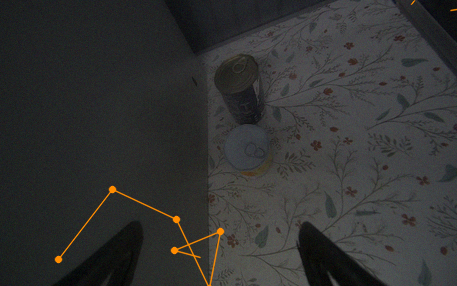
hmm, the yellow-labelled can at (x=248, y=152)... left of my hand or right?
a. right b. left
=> a
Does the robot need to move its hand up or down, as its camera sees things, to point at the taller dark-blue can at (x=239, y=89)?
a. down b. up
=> b
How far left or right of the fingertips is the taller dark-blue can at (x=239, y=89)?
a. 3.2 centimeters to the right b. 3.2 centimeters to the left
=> a
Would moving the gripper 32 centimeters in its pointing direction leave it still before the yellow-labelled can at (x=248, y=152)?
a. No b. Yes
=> a
